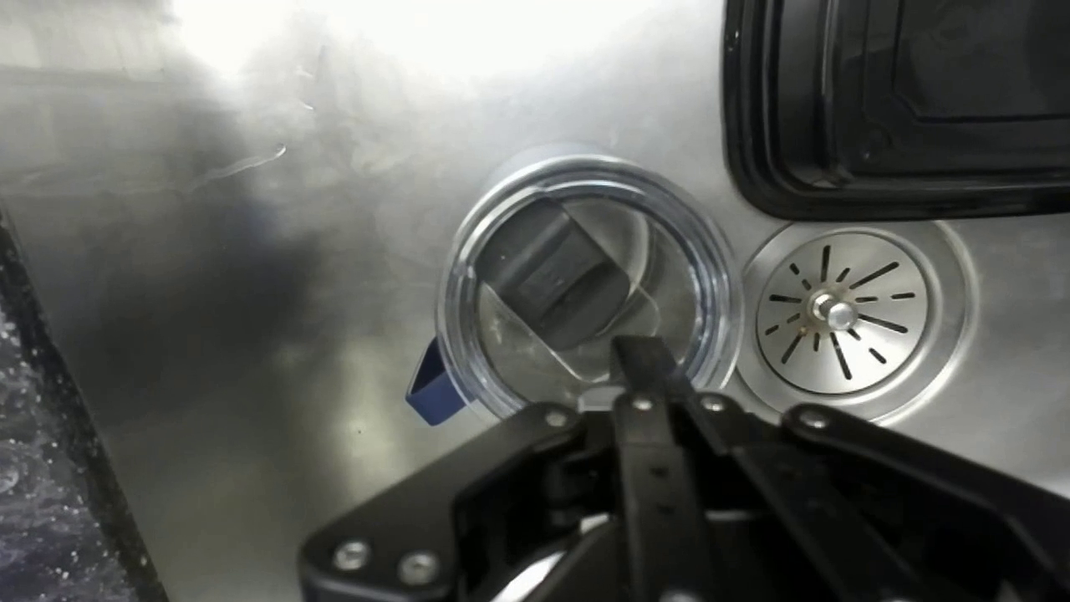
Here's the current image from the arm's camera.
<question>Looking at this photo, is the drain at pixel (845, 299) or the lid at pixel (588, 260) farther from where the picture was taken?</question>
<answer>drain</answer>
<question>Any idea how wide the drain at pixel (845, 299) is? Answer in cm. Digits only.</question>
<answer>8.4</answer>
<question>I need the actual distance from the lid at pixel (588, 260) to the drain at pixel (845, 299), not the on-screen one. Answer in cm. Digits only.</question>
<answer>18.2</answer>
